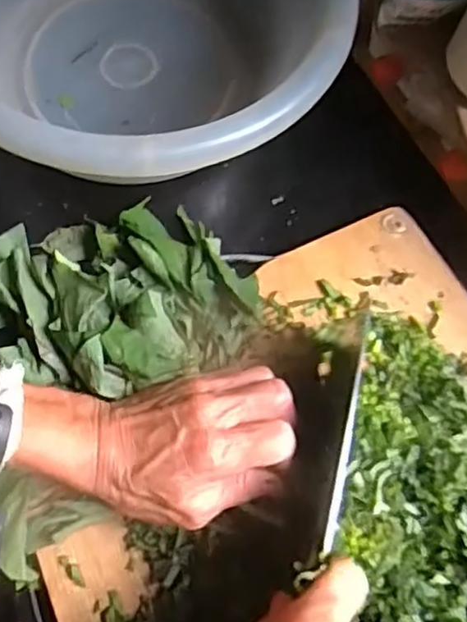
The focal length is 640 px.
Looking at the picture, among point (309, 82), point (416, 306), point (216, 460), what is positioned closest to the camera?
point (216, 460)

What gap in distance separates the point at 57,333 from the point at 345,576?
0.203m

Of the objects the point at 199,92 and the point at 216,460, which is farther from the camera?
the point at 199,92

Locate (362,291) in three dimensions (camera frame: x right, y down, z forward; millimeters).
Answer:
(87, -18, 484)

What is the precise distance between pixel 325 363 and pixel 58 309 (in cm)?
18.1

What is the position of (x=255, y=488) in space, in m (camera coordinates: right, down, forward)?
(0.008, 0.090, 0.386)

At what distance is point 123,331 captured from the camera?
1.351 ft

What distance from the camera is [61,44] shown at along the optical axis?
52.2cm

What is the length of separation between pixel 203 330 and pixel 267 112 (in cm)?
14.9

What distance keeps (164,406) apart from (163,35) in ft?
1.065

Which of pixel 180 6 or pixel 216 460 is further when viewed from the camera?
pixel 180 6

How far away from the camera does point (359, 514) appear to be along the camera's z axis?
0.410 m

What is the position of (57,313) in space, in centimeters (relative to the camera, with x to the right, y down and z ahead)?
(-11.8, 0.1, 42.7)

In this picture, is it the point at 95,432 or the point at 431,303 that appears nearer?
the point at 95,432

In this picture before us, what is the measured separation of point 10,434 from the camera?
1.130 ft

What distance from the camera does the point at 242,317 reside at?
0.446 metres

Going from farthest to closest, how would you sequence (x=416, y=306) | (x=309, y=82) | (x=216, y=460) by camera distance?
(x=416, y=306) → (x=309, y=82) → (x=216, y=460)

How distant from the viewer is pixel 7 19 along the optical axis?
19.78 inches

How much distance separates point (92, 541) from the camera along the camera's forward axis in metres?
0.415

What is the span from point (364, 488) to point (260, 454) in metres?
0.077

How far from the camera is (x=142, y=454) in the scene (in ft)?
1.216

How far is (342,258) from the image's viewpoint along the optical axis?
489 millimetres

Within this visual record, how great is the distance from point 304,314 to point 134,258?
0.124 metres
